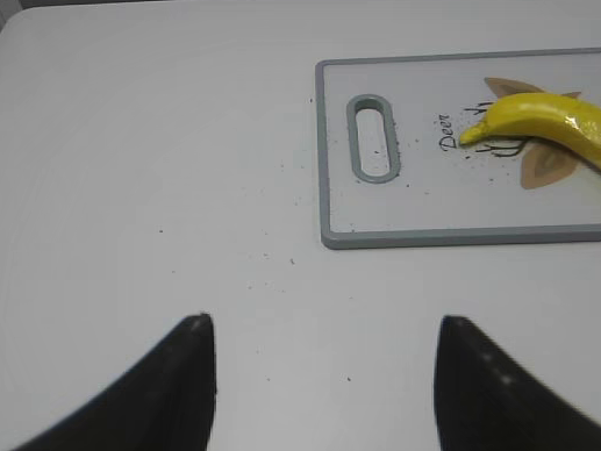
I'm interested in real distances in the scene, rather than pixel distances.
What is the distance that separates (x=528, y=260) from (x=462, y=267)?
0.048 m

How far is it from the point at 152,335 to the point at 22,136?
25.5 cm

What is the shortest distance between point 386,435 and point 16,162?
0.382 meters

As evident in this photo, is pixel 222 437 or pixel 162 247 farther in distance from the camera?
pixel 162 247

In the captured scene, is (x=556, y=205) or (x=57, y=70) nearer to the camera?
(x=556, y=205)

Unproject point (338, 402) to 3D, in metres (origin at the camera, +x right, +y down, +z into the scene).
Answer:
(0.023, 0.107, 0.349)

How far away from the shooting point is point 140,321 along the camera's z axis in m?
0.394

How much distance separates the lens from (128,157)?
498mm

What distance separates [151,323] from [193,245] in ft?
0.222

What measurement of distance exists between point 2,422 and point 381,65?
428mm

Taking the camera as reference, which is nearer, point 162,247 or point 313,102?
point 162,247

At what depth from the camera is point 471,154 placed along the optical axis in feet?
1.536

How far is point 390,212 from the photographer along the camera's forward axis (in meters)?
0.435

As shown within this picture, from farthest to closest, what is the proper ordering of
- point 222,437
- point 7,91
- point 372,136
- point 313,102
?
point 7,91, point 313,102, point 372,136, point 222,437

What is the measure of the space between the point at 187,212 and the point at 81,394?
0.154 m

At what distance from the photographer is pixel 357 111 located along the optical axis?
20.30 inches

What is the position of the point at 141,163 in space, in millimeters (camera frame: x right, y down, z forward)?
(-136, -53, 492)

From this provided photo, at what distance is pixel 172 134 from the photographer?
0.513m

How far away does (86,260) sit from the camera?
1.408 feet

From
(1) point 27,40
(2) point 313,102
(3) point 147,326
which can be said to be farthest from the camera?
(1) point 27,40

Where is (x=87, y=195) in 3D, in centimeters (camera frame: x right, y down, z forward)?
(-17.3, -2.4, 47.1)

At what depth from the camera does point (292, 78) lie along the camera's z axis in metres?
0.555

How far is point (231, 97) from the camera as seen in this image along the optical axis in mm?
542
